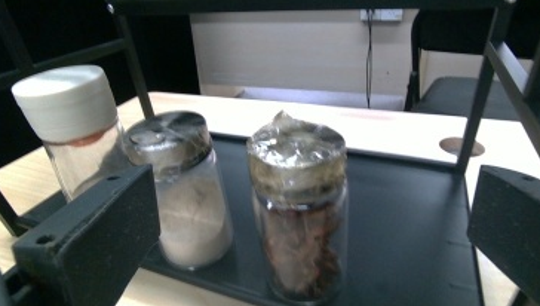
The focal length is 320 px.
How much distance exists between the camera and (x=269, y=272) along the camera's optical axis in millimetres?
236

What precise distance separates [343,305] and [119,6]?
1.352 ft

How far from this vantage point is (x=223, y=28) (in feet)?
5.707

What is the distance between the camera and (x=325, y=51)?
1.588m

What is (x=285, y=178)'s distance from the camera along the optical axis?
0.588 ft

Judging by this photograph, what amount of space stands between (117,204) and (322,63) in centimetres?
164.0

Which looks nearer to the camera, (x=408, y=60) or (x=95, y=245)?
(x=95, y=245)

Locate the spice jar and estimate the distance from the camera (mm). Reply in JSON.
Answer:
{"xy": [300, 222], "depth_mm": 193}

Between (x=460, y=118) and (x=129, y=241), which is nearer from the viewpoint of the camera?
(x=129, y=241)

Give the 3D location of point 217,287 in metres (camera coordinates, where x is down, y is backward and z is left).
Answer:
(0.105, -0.252, 0.041)

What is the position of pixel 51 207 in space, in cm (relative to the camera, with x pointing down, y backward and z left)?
(6.1, -36.9, 24.6)

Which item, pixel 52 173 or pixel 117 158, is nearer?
pixel 117 158

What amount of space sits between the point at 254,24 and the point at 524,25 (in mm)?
1195

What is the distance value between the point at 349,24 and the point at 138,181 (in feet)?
5.184

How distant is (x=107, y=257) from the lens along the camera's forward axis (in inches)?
2.77

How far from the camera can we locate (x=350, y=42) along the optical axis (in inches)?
59.98

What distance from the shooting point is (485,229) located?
86 mm

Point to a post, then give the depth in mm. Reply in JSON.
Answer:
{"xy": [482, 91], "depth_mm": 273}

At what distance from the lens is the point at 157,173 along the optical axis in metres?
0.224
